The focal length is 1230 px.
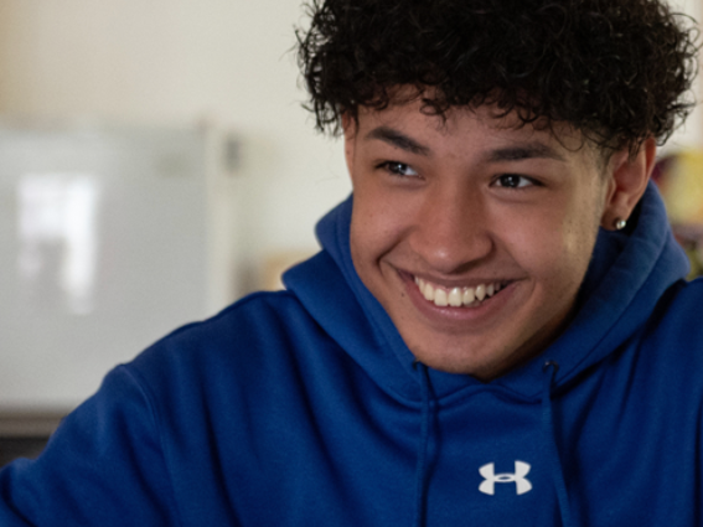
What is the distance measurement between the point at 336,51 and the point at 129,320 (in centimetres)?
215

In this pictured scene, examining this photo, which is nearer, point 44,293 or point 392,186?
point 392,186

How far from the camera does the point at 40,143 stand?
10.2ft

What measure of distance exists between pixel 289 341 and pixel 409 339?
0.16 meters

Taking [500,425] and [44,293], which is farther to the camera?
[44,293]

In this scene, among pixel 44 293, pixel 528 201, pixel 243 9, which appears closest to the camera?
pixel 528 201

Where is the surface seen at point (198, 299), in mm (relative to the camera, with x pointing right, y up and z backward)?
(-387, -91, -3109)

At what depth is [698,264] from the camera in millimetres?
2103

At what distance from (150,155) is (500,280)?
2187 millimetres

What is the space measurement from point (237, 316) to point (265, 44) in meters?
2.56

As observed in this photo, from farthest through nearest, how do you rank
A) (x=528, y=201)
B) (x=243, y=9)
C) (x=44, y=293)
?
(x=243, y=9), (x=44, y=293), (x=528, y=201)

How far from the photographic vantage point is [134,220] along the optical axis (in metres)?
3.10

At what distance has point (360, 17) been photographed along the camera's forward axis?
1029 mm

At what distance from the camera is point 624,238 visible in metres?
1.24

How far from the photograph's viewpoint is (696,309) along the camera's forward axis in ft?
3.94

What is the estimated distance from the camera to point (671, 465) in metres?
1.11

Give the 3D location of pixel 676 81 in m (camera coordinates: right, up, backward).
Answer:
(0.28, 0.16, -1.12)

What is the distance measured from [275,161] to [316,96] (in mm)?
2536

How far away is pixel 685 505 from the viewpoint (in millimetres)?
1099

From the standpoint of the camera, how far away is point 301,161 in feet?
12.0

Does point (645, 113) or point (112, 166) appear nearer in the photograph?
point (645, 113)

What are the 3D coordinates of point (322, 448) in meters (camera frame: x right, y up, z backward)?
(-0.03, -0.17, -1.13)

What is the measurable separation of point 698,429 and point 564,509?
0.15m
